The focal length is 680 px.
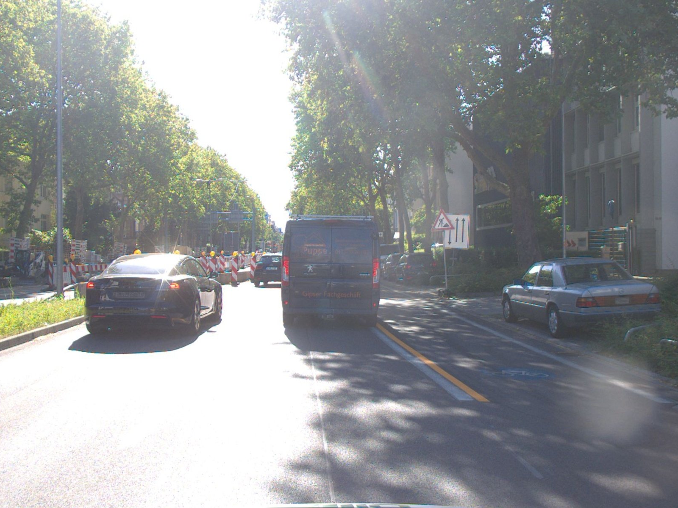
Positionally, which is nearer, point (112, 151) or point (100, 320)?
point (100, 320)

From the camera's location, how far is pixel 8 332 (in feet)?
36.6

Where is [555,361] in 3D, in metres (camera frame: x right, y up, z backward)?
(3.23, -1.53, -10.34)

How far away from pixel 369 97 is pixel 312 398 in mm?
15607

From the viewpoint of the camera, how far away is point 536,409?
708 centimetres

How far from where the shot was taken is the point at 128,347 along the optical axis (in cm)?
1086

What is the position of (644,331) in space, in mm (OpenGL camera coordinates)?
(4910, -1195, -11163)

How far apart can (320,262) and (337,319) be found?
43.7 inches

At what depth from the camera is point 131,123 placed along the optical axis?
48.5 metres

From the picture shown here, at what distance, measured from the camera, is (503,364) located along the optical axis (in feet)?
32.3

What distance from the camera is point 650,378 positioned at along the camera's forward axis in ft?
29.5

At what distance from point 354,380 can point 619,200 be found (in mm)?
31725

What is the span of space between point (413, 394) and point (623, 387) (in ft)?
8.91

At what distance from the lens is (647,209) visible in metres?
32.7

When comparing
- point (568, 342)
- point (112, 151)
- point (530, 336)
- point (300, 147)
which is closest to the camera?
point (568, 342)

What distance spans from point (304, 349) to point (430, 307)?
960cm

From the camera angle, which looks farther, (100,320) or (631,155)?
(631,155)

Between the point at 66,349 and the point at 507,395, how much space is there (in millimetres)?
6884

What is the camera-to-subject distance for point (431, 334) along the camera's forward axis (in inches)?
526

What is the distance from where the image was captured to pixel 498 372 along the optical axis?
30.2 ft

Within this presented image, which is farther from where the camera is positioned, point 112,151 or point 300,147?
point 300,147

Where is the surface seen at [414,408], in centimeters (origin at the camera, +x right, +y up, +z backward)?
(76, -149, -695)

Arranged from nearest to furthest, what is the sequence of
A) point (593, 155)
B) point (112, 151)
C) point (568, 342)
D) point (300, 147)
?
point (568, 342) → point (593, 155) → point (112, 151) → point (300, 147)
